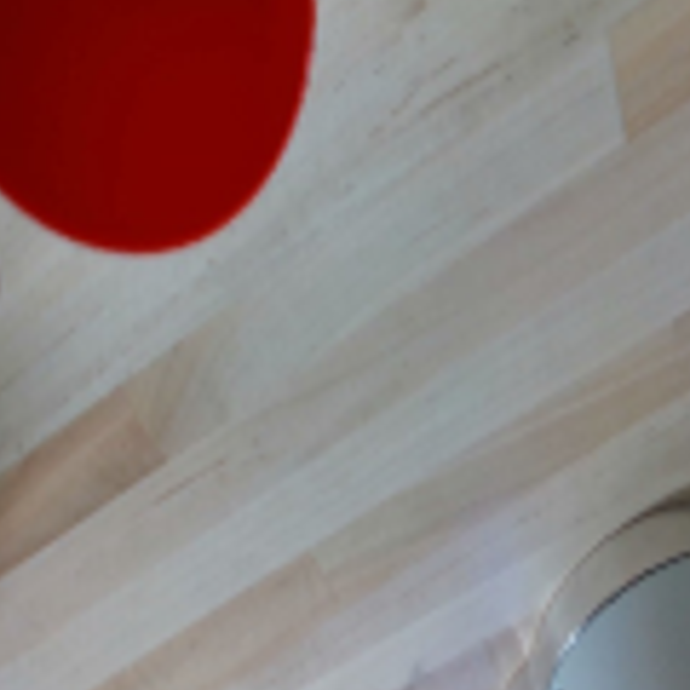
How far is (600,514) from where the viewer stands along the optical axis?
0.324m

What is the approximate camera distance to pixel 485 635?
13.90 inches

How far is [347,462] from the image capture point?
0.983ft

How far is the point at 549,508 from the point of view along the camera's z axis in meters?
0.322

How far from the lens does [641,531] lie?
31.0 centimetres

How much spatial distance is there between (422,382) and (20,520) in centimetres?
17.1

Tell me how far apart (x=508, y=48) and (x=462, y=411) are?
112mm

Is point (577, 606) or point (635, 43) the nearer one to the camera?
point (635, 43)

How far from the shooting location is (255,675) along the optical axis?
1.158ft

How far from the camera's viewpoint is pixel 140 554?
12.26 inches

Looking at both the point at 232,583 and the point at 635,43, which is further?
the point at 232,583

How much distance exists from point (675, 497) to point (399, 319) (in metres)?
0.151

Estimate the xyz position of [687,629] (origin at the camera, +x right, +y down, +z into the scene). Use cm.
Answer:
(13.9, 8.7, 29.1)

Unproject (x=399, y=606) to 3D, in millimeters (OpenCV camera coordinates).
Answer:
(26, 94, 341)

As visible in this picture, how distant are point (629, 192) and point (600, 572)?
0.128 metres

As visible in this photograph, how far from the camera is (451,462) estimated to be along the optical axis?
0.305m

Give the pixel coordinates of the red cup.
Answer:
(123, 100)

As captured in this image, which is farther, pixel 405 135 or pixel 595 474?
pixel 595 474
